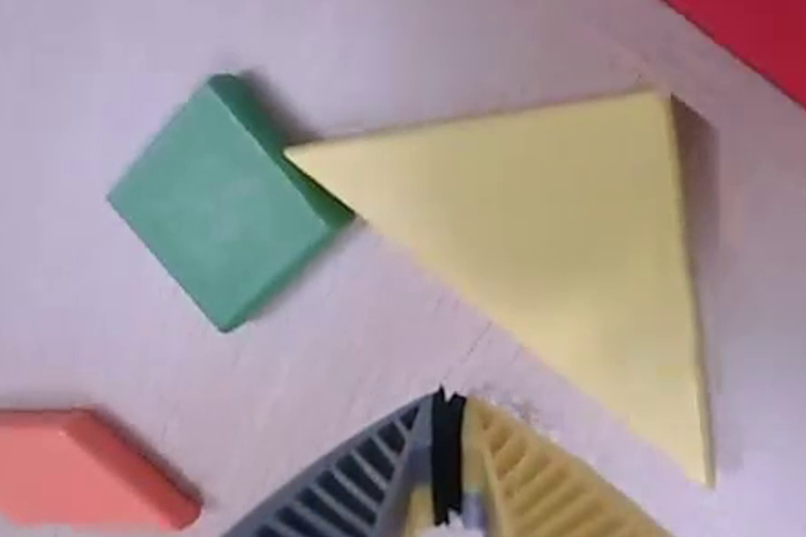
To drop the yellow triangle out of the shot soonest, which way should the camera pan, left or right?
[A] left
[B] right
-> A
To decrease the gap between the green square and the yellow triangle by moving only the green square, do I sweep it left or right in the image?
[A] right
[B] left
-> A
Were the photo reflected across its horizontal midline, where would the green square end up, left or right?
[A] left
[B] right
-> A
